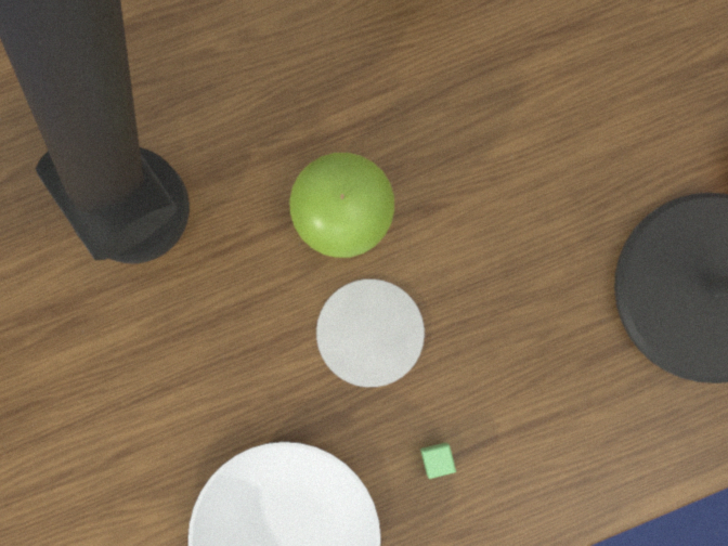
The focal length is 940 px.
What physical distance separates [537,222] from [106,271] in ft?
1.193

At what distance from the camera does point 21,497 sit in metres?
0.769

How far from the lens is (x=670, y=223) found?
2.565 ft

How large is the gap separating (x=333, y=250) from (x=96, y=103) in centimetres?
30.4

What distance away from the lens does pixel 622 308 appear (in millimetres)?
779

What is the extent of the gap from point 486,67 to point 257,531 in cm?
43.2

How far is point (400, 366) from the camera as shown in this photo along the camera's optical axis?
78.1 cm

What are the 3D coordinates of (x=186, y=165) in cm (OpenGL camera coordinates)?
(-14.9, 9.1, -79.3)

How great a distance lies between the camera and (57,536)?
768mm

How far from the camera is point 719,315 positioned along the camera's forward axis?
777 mm

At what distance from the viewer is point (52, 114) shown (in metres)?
0.468

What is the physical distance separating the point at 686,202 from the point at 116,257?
467 millimetres

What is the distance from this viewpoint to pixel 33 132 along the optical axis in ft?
2.599

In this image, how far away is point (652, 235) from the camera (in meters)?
0.781

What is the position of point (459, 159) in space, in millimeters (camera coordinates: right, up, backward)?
(81, 96, -800)

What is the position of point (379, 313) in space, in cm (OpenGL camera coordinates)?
(1.3, -3.4, -78.4)
